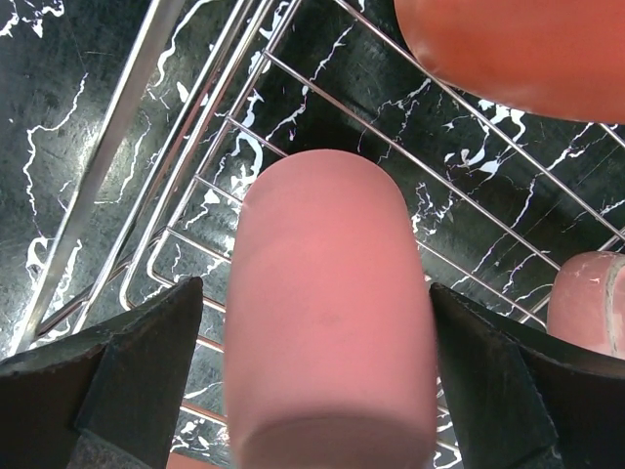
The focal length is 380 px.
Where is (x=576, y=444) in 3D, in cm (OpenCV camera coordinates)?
(4.4, 3.5, 6.4)

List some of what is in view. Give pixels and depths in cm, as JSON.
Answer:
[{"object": "racked pink cup", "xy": [327, 333], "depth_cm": 9.5}]

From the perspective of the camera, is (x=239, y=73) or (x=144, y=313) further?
(x=239, y=73)

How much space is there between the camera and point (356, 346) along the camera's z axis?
94 millimetres

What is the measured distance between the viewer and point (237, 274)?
12.5 centimetres

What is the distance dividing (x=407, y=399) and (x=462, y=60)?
0.10 metres

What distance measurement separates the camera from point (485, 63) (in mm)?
99

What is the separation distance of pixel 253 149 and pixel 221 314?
107mm

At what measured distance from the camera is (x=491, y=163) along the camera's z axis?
0.20 meters

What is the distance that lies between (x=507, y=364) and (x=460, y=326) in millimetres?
28

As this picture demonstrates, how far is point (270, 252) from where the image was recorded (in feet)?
0.39

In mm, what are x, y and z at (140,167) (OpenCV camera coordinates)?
(-89, -36, 191)

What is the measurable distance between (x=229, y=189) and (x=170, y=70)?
0.200ft

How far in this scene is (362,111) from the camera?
184mm

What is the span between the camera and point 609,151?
20.2 cm

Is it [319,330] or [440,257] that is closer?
[319,330]

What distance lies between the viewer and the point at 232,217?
0.679ft

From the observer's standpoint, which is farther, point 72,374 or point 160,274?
point 160,274
